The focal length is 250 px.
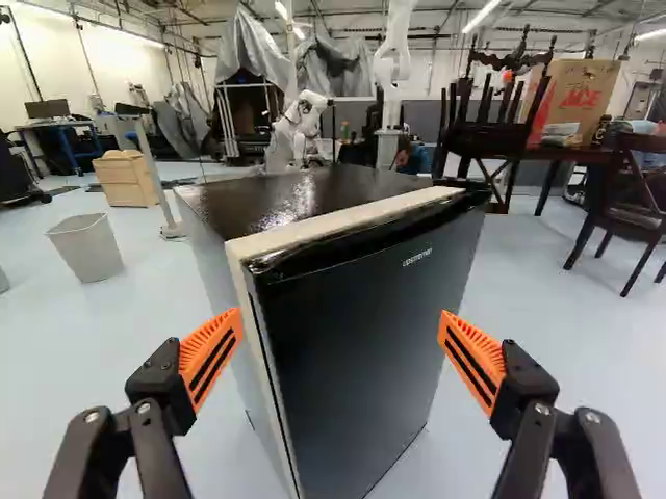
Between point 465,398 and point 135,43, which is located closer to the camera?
point 465,398

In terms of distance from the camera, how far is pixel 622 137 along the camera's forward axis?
137.4 cm

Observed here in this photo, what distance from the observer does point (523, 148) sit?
1.825 metres

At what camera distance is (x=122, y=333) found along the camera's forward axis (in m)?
1.211

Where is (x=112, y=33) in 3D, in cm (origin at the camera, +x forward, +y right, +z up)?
(492.9, -486.5, 476.1)

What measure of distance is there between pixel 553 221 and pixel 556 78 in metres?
1.365

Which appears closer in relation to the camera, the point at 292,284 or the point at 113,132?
the point at 292,284

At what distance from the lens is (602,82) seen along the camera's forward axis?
5.968 feet

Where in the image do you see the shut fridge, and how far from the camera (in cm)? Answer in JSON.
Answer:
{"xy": [303, 201], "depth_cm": 39.8}

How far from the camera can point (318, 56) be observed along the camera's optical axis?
3.244 metres

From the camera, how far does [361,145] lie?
2.671m

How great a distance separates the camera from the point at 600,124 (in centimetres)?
191.6

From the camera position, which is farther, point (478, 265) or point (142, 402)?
point (478, 265)

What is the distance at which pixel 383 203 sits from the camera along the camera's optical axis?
388mm

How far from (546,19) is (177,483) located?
8945mm

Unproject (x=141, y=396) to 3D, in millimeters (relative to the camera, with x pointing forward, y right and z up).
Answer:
(102, -85, -57)

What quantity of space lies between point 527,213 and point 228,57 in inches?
203.82

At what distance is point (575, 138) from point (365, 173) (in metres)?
2.237
